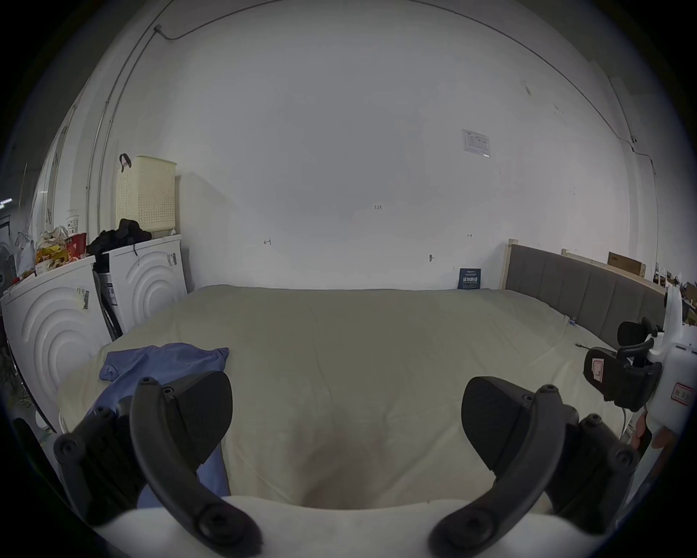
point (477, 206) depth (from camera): 1098 mm
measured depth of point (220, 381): 73 mm
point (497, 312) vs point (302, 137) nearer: Point (497, 312)
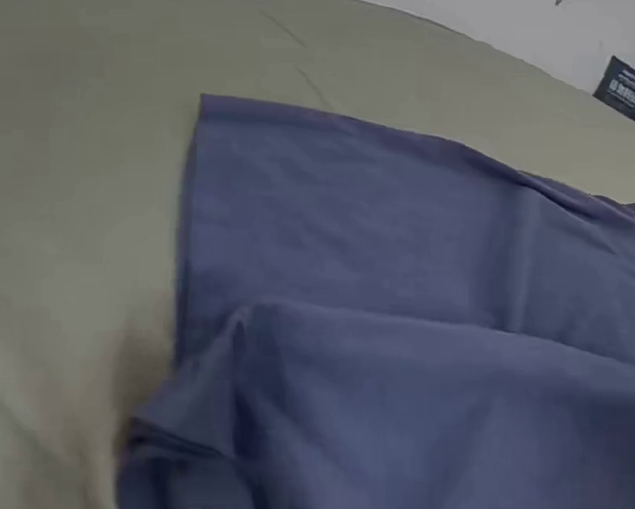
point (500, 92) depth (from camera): 605 mm
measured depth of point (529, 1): 892 mm
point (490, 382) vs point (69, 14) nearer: Point (490, 382)
